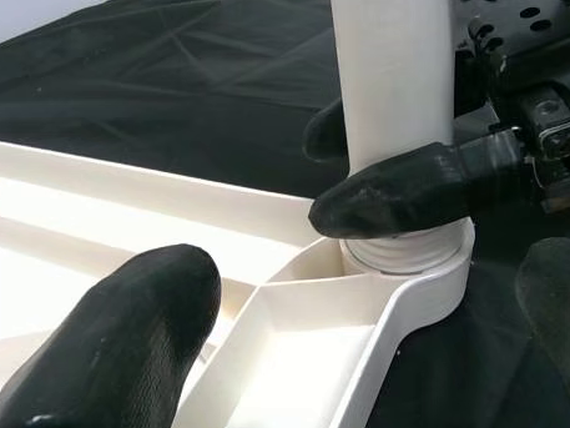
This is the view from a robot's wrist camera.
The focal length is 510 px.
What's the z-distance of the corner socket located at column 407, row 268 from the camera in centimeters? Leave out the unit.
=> 17.5
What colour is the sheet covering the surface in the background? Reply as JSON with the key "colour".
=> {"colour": "black"}
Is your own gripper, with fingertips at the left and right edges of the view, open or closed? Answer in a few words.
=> It is open.
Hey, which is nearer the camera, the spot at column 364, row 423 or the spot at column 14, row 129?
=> spot at column 364, row 423
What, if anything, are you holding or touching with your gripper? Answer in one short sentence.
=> Nothing is between the two black fingertips at the edges of the view, though another black gripper is at the white post.
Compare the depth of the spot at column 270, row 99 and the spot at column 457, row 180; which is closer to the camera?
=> spot at column 457, row 180
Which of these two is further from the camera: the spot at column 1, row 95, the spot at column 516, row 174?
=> spot at column 1, row 95
